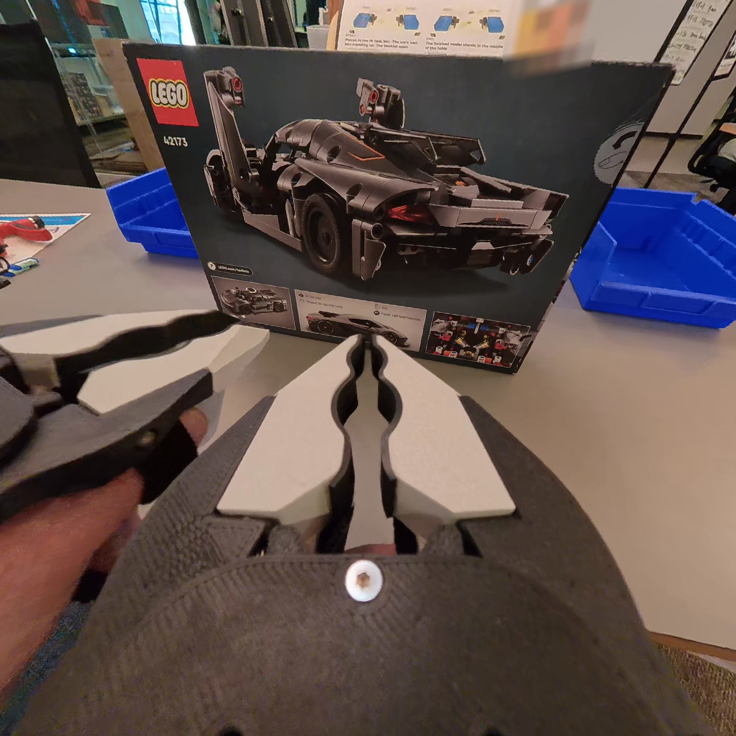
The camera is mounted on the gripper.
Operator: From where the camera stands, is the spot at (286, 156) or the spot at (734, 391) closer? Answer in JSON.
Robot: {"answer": "spot at (286, 156)"}
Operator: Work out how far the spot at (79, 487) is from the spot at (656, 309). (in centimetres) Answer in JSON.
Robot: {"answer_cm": 59.7}
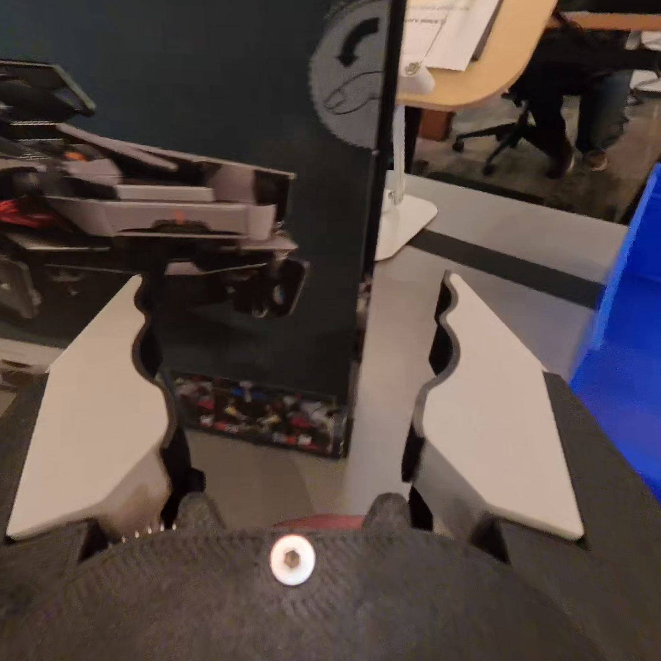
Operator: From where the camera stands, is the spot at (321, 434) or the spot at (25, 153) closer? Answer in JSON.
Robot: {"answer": "spot at (25, 153)"}
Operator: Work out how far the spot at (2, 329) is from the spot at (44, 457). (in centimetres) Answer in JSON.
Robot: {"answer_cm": 20.5}
